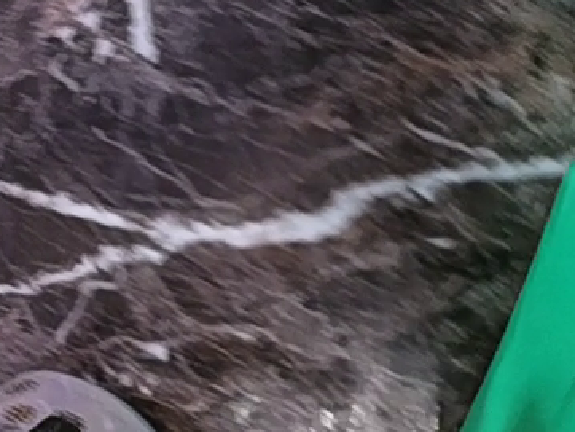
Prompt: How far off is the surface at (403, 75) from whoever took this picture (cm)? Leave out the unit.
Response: 12.9

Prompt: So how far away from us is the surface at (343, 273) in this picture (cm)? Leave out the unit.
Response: 14.6

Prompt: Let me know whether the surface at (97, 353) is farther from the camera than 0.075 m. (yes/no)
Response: Yes.

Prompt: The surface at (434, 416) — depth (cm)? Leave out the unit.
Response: 14.9

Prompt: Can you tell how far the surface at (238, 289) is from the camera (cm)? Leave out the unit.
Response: 15.5

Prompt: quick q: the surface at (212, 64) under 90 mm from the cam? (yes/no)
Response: No.

